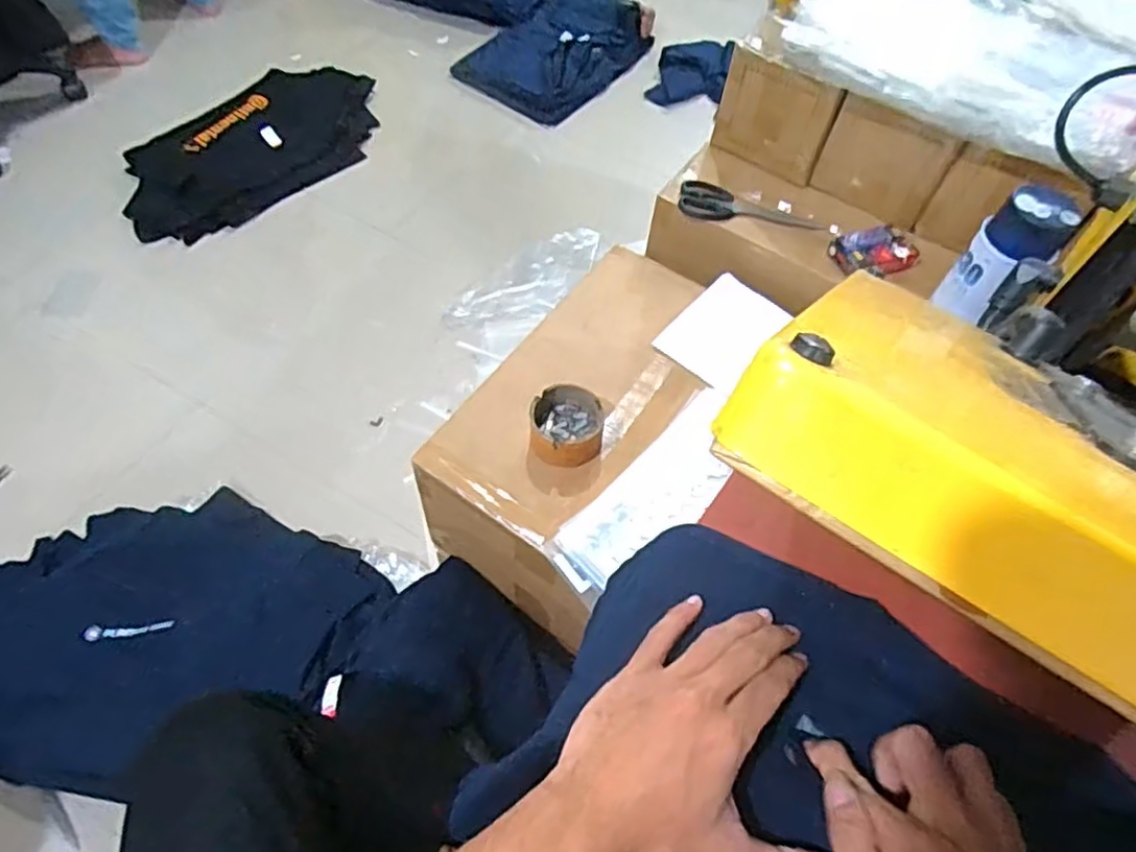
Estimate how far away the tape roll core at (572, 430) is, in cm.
77.5
